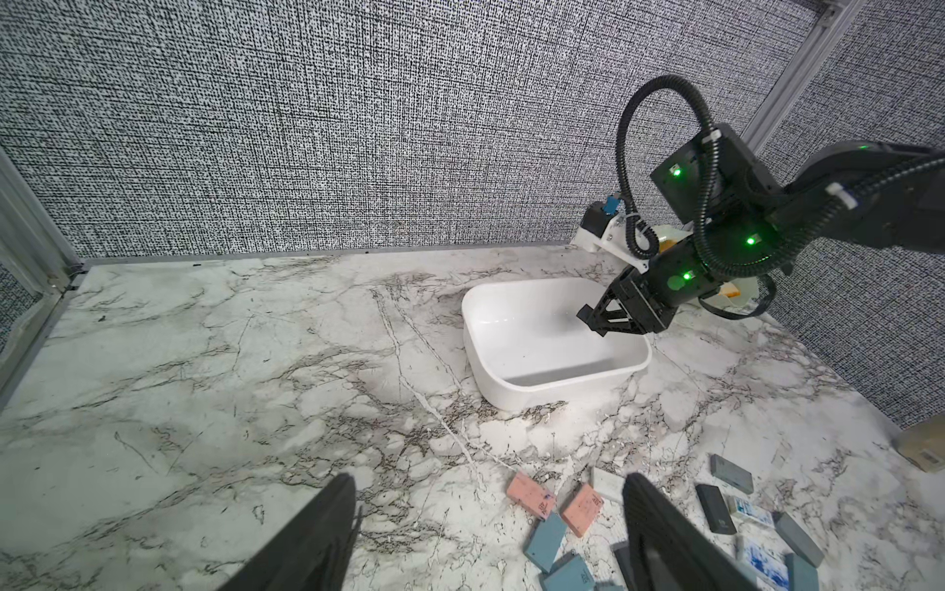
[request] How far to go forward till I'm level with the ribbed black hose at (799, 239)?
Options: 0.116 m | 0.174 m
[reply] 0.174 m
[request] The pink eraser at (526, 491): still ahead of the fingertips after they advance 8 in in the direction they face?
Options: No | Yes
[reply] No
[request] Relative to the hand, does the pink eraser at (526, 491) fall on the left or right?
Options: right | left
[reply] right
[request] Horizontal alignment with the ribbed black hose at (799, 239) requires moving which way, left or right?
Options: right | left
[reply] right
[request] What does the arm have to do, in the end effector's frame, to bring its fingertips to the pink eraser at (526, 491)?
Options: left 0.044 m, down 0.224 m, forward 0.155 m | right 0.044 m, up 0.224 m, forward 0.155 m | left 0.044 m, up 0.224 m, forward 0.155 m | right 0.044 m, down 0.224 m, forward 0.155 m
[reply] right 0.044 m, down 0.224 m, forward 0.155 m
